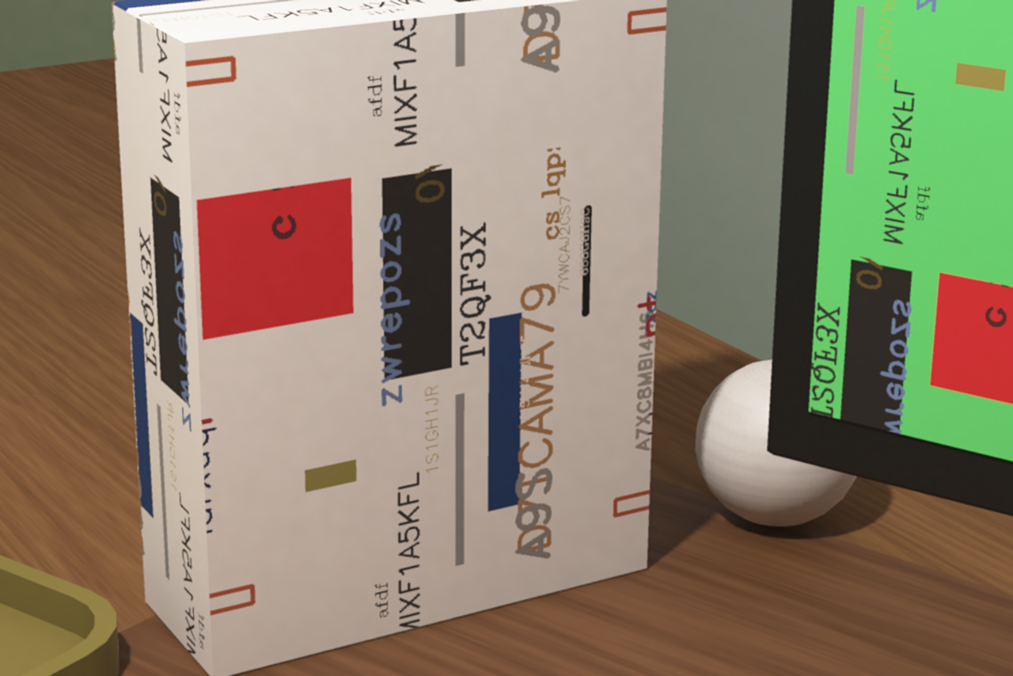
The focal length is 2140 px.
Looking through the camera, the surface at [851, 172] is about 40.6 centimeters away.
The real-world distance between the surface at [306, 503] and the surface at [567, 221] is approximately 11.4 centimeters.
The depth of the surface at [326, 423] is 62.1 centimeters.
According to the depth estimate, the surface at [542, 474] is 66.7 centimeters from the camera.
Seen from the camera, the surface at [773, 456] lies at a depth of 70.1 centimeters.
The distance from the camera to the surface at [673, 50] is 129.0 centimeters.
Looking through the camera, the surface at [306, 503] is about 62.7 centimeters away.
